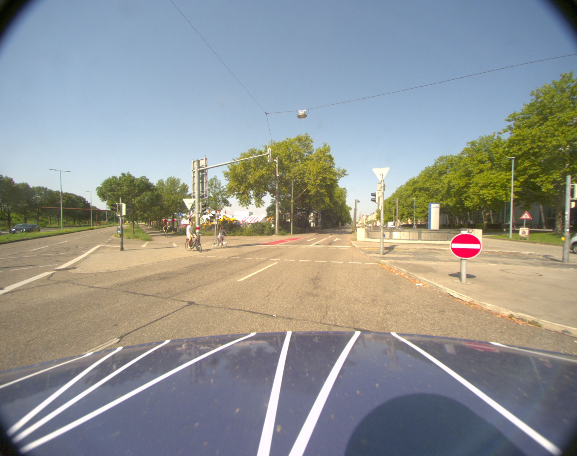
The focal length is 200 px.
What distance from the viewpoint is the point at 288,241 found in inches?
808

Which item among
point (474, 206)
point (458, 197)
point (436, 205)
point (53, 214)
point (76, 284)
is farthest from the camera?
point (53, 214)

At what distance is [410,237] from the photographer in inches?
554

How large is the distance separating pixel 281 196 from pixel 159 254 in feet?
97.4

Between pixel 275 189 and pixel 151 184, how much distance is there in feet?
61.9

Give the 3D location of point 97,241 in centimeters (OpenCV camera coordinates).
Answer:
(-2024, 119, 2138)

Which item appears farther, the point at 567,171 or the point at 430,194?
the point at 430,194

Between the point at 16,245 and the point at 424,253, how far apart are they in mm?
30421

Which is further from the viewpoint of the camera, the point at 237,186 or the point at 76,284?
the point at 237,186

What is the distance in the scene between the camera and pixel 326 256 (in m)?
11.0

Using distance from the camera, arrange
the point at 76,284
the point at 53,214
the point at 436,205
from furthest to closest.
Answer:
the point at 53,214, the point at 436,205, the point at 76,284

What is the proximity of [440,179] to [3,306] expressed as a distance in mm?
61752

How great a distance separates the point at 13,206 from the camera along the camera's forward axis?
46.2 m

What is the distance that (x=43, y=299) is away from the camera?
4.85 m

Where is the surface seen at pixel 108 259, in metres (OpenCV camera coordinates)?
(-9.76, 1.56, 10.91)

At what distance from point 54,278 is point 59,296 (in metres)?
2.73

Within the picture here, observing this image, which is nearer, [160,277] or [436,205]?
[160,277]

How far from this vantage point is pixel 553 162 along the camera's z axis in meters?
22.4

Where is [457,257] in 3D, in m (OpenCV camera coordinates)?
(3.89, 0.62, 4.70)

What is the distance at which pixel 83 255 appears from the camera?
41.1 ft

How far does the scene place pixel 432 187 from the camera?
46.6m

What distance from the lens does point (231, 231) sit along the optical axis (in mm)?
29138

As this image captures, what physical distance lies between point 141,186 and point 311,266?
27.8m
